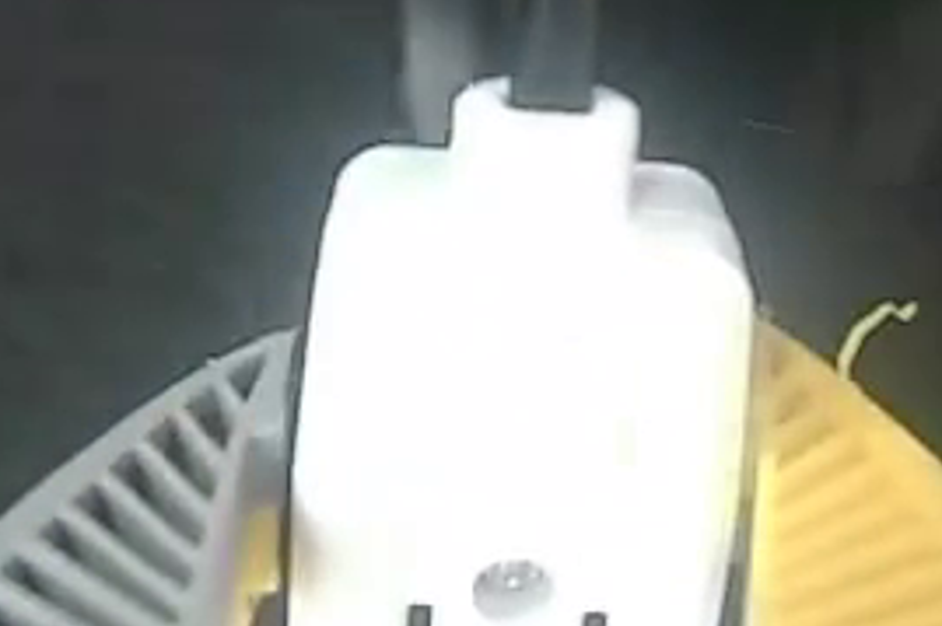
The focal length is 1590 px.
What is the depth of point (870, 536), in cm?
10.6
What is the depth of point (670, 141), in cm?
15.8
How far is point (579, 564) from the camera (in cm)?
11.8
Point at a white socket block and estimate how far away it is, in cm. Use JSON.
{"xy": [530, 323], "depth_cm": 11.4}
